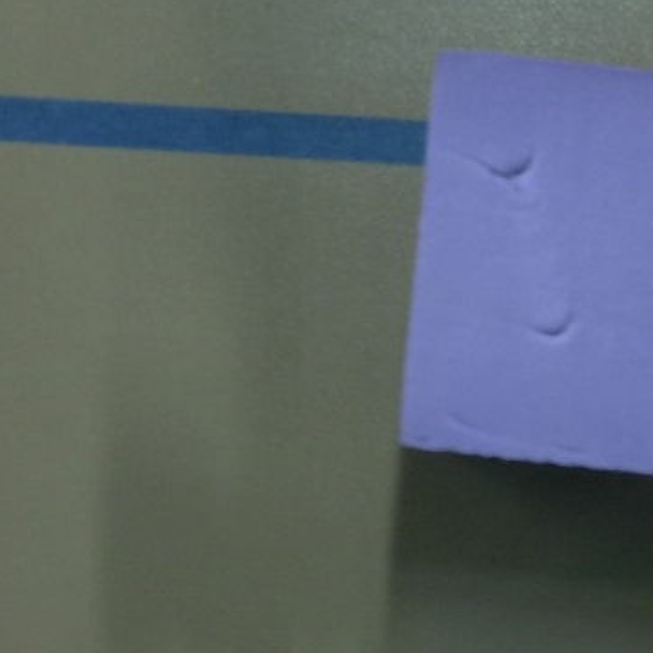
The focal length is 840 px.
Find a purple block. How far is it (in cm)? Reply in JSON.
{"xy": [619, 296], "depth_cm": 12.5}
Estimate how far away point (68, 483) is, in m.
0.18
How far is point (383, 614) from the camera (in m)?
0.18
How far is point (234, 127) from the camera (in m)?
0.19
